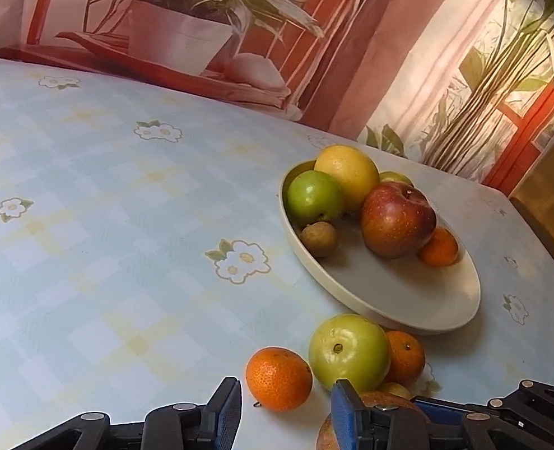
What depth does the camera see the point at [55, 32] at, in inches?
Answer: Roughly 18.9 in.
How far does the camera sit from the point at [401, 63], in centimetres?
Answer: 59.6 cm, roughly.
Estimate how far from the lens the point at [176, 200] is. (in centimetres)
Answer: Around 30.9 cm.
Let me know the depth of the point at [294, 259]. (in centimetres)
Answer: I'd say 30.9 cm.
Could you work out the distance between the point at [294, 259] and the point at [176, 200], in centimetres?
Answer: Around 9.8 cm, point to point.
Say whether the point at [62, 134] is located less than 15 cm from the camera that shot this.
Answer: No
